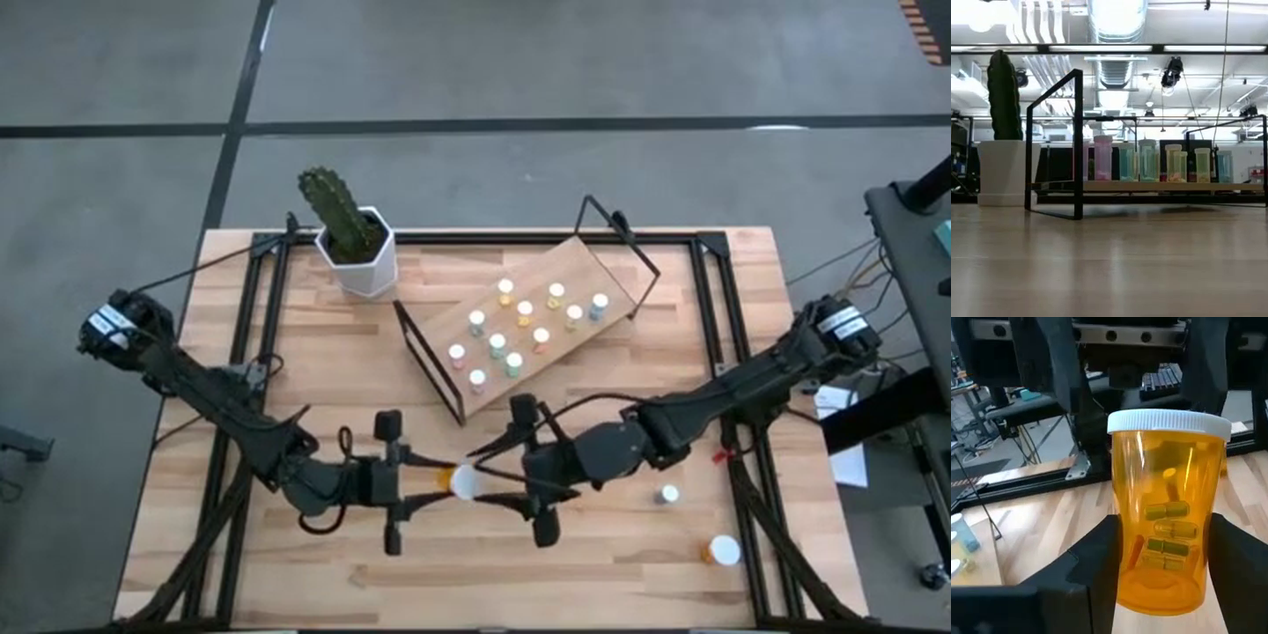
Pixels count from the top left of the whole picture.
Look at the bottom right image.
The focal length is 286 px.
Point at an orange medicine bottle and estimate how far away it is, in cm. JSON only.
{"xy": [1168, 524], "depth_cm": 9.5}
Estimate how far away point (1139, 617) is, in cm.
33.4
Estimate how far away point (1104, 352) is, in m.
0.168
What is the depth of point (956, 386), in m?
3.903
